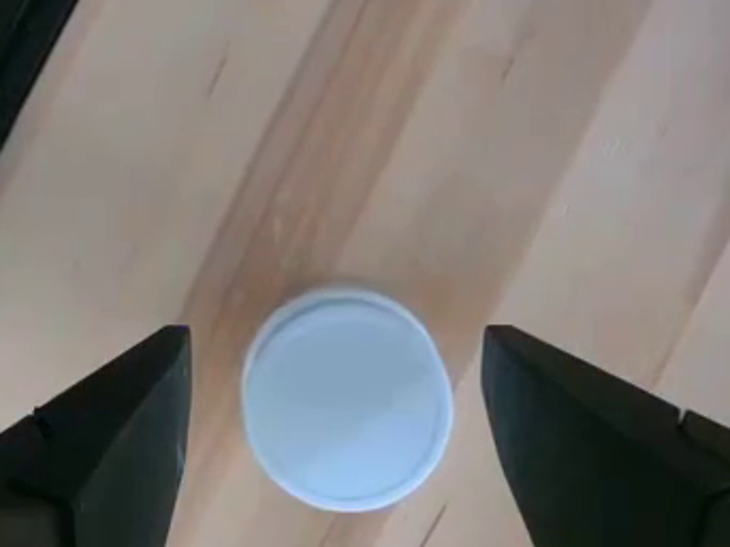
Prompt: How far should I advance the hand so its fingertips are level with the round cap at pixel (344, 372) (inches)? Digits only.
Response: 0.3

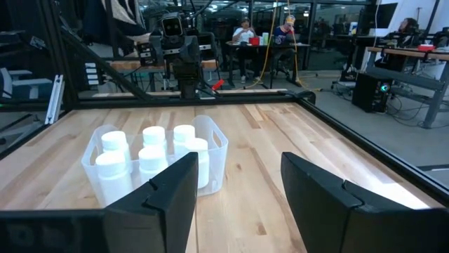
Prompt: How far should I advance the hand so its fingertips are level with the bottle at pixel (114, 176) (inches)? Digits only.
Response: 5.8

